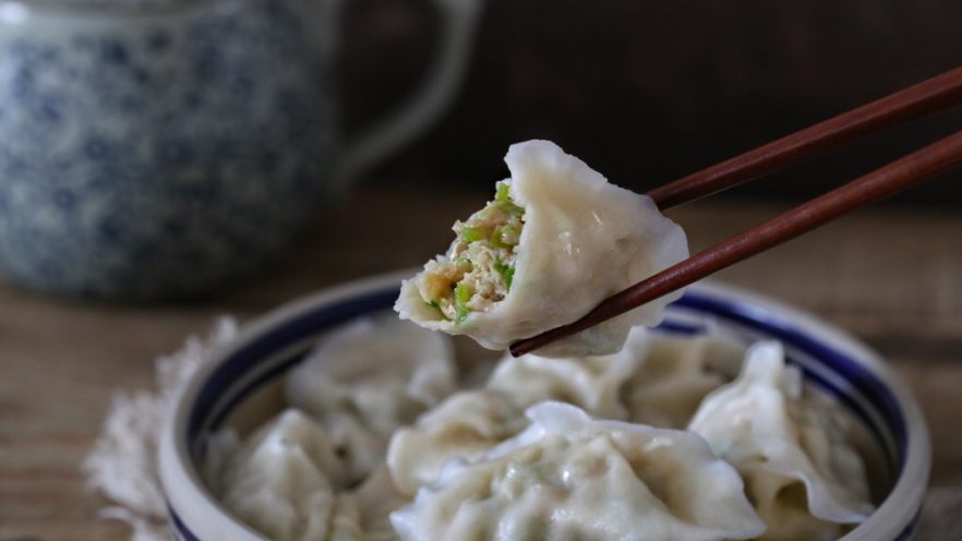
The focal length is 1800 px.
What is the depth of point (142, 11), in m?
0.482
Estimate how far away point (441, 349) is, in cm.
44.6
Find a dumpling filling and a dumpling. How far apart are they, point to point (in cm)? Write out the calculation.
Dumpling filling: at (476, 261), depth ≈ 33.1 cm
Dumpling: at (545, 259), depth ≈ 32.8 cm
Difference in the image plane ≈ 1.3 cm
Depth difference = 33.1 - 32.8 = 0.3 cm
Distance = √(difference in the image plane² + depth difference²) = √(1.3² + 0.3²) = 1.3 cm
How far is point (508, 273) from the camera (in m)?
0.329
